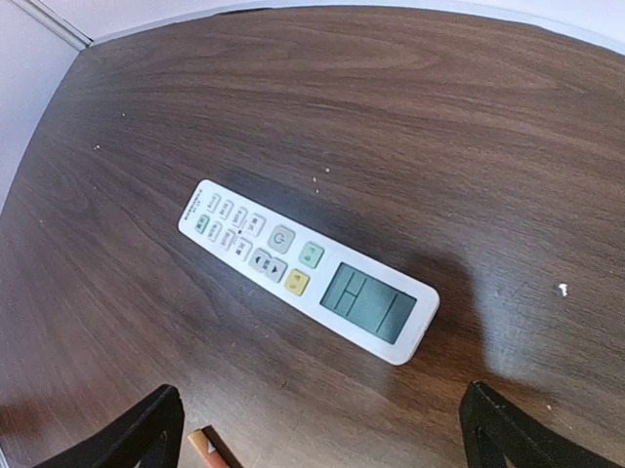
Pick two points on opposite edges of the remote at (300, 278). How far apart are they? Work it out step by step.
True span ≈ 3.5 cm
Endpoints: (288, 303), (323, 235)
Span in the image = √((323 − 288)² + (303 − 235)²) = 76 px
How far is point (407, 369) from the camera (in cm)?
13.9
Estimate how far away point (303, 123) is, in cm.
19.8
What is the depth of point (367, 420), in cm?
13.8
